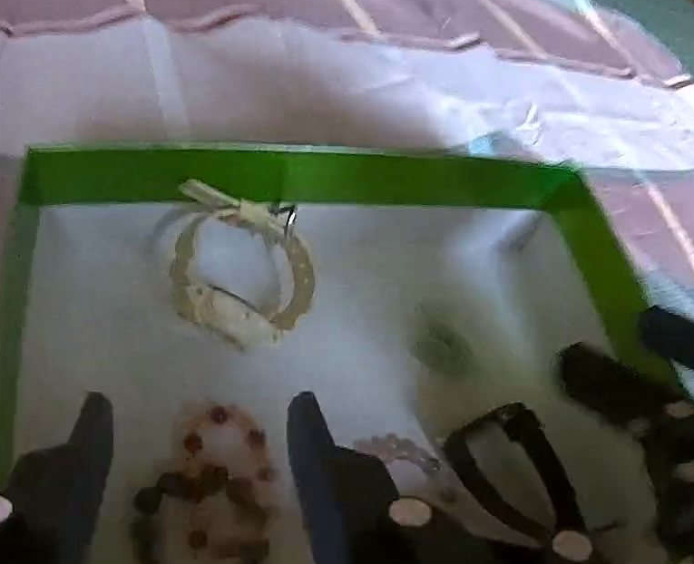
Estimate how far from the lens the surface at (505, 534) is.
0.228 meters
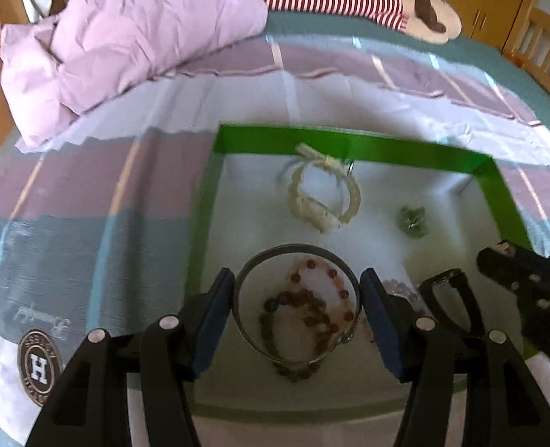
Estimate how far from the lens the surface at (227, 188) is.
0.235 meters
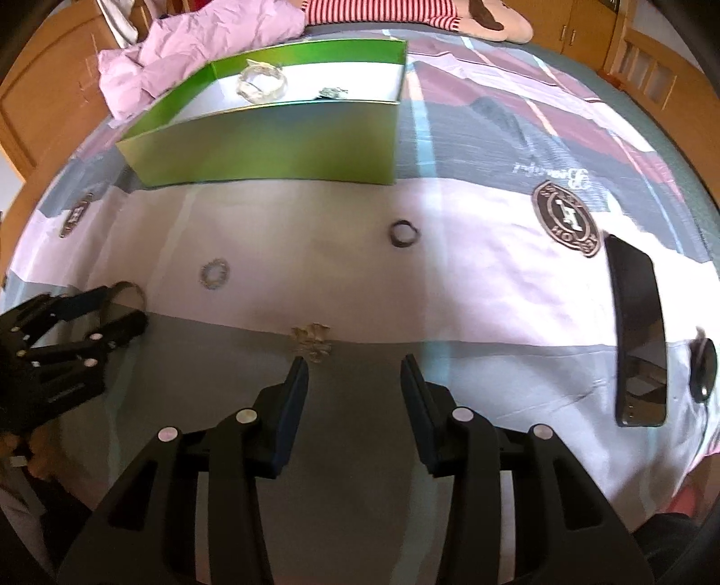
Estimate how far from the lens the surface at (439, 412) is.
0.082 meters
